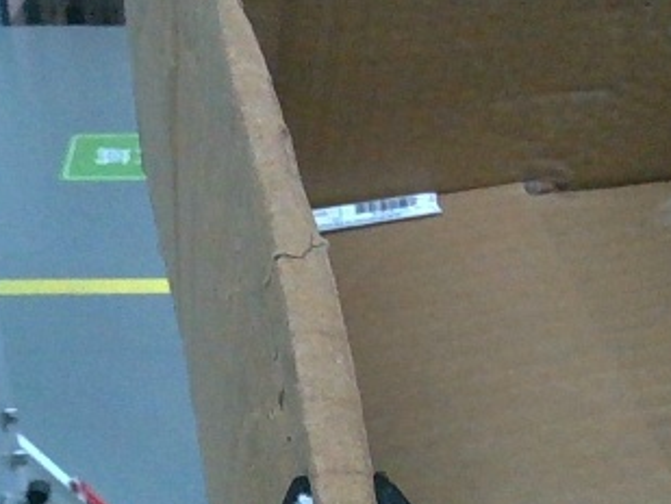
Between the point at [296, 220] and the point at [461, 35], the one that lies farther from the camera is the point at [461, 35].
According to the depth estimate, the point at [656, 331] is 35.0cm from the camera.
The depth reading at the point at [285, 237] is 10.0cm.
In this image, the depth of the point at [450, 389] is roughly 31.9cm.
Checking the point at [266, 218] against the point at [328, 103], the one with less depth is the point at [266, 218].
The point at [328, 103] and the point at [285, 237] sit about 22.8cm from each other.
